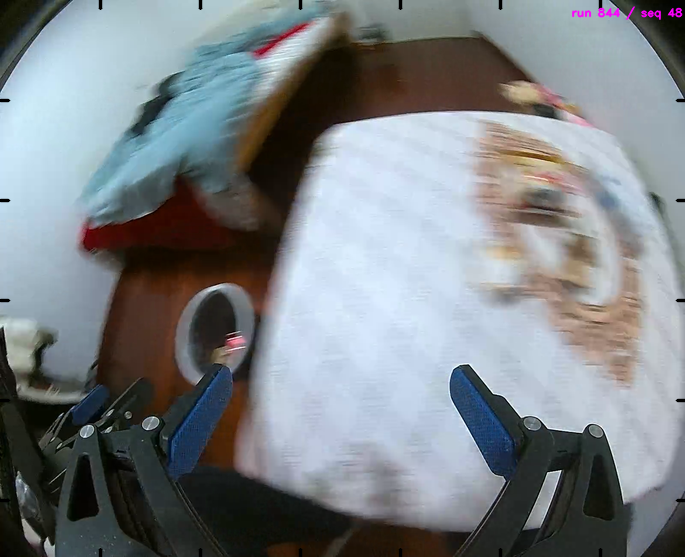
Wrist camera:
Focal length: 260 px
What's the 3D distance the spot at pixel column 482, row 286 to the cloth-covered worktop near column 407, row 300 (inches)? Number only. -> 3.1
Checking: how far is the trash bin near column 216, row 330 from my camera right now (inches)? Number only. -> 27.6
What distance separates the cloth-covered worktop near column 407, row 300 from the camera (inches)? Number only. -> 10.3
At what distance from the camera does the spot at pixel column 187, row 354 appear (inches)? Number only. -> 23.0
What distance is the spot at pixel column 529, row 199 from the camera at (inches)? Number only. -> 8.8
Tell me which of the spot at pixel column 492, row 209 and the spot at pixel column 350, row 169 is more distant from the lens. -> spot at pixel column 350, row 169
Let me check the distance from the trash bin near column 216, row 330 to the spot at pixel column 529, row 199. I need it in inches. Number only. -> 30.3
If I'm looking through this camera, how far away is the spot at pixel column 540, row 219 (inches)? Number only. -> 9.2
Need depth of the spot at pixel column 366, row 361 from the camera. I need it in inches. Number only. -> 10.0
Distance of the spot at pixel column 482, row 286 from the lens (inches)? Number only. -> 9.4
